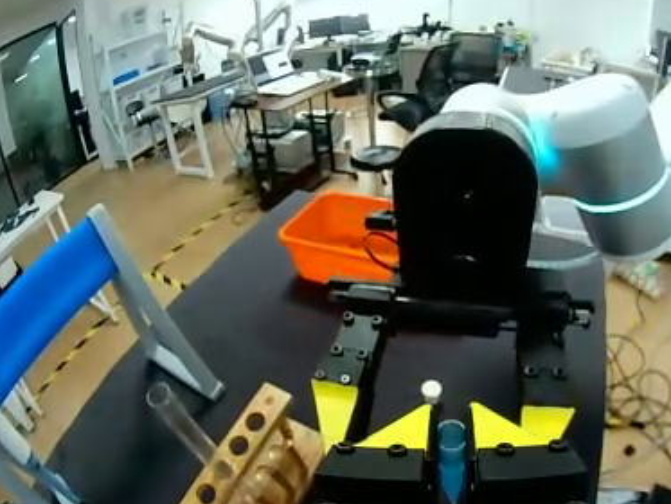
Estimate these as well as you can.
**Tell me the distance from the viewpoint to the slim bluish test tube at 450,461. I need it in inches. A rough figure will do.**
4 in.

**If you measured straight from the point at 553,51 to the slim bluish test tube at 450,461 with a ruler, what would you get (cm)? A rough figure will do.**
522 cm.

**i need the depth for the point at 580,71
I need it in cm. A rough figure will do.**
244 cm.

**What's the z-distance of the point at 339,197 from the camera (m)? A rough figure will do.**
0.68 m.

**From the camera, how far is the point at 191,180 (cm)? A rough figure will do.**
322 cm.

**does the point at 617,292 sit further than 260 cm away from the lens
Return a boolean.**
False

